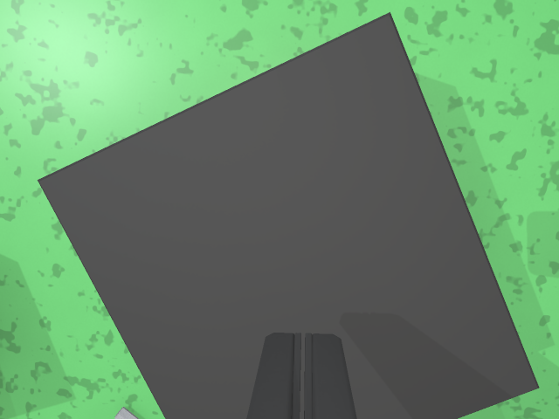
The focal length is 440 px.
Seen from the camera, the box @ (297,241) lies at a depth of 13.6 centimetres.
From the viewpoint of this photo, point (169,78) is 19.7 centimetres away.
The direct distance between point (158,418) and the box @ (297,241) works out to 14.6 centimetres.
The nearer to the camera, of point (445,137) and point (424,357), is point (424,357).
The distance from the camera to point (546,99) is 18.9 centimetres.
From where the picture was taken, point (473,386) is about 14.1 centimetres away.
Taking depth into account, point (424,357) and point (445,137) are 10.0 centimetres apart.
